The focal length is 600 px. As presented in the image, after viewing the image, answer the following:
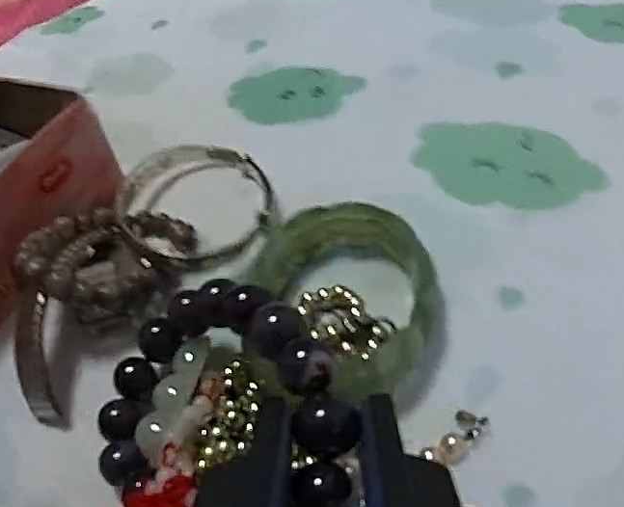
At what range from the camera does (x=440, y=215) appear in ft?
0.640

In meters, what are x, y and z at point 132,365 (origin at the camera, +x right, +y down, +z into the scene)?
(-0.047, 0.029, 0.147)

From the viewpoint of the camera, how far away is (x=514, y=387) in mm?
149

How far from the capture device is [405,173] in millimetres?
213

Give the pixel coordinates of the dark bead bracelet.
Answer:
[222, 340]

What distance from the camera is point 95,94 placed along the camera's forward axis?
0.312m

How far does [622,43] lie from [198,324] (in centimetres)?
22.5

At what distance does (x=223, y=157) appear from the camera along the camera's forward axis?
0.243m

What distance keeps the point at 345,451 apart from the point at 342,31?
0.773 feet

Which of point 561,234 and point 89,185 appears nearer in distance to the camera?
point 561,234

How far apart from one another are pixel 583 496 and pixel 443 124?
0.151 metres

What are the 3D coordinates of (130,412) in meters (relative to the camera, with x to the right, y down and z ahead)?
(-0.046, 0.040, 0.142)

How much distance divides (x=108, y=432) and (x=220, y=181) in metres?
0.120

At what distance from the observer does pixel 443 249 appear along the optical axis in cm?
18.6

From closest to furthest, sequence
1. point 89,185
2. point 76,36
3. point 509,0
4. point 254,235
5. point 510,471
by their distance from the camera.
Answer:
1. point 510,471
2. point 254,235
3. point 89,185
4. point 509,0
5. point 76,36

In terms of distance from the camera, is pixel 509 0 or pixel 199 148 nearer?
pixel 199 148

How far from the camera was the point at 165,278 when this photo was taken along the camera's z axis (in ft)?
0.666

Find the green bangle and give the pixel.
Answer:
(376, 244)

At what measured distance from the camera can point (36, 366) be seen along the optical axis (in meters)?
0.175
